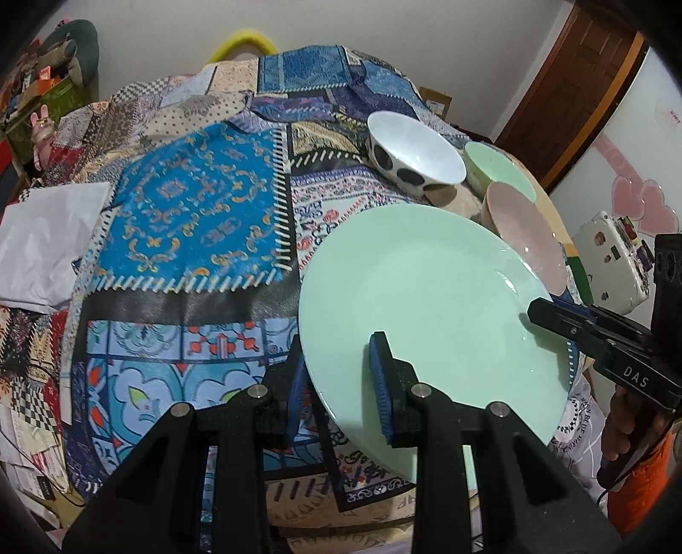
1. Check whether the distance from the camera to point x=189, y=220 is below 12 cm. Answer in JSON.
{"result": false}
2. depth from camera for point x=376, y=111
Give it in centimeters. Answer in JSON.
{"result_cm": 46.6}
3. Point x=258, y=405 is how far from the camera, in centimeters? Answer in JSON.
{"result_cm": 7.0}
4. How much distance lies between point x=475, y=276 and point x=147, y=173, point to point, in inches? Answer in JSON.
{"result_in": 13.5}
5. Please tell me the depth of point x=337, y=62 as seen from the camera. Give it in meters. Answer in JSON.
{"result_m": 0.565}
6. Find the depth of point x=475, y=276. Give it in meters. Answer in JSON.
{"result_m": 0.164}
